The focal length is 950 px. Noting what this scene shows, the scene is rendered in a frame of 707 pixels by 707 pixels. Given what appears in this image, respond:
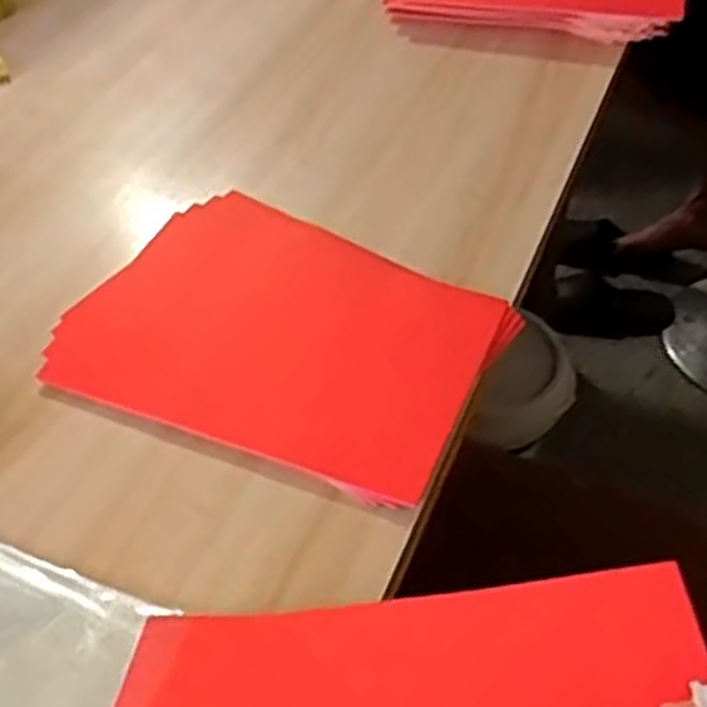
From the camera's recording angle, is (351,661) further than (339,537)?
No

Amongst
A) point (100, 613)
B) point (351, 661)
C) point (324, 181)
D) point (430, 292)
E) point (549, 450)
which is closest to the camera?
point (351, 661)

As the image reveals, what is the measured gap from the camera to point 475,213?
2.797ft

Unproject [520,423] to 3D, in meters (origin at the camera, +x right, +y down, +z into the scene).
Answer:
(0.245, 0.103, 1.422)

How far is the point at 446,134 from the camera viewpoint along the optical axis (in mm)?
934

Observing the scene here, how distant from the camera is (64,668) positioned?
53.1 cm

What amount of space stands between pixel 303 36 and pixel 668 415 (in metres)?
0.991

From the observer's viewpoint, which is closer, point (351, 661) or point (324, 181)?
point (351, 661)

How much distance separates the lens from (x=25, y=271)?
81.8 cm

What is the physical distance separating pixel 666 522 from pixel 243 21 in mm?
685

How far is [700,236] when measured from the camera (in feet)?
6.081

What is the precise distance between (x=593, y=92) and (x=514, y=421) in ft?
1.891

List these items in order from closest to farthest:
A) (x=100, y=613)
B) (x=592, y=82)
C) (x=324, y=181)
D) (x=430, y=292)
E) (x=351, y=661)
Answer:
(x=351, y=661) → (x=100, y=613) → (x=430, y=292) → (x=324, y=181) → (x=592, y=82)

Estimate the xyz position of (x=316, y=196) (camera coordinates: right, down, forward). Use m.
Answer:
(-0.035, -0.147, 0.889)

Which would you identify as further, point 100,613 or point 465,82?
point 465,82

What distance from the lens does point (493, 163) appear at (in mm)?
905

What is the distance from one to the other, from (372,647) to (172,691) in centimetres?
10.5

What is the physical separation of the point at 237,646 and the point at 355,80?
645mm

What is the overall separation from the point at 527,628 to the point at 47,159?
2.104 ft

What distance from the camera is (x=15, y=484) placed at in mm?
630

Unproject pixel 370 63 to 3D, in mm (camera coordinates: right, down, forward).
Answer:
(17, -302, 997)

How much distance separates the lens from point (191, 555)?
594 mm

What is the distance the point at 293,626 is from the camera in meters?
0.509
